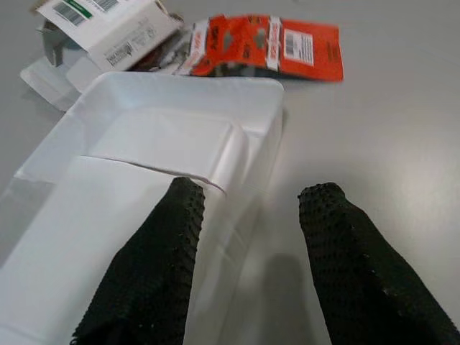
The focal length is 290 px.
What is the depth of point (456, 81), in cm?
14.8
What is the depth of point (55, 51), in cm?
21.6
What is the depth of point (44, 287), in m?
0.10
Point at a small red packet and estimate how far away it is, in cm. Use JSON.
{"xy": [302, 49], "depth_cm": 18.2}
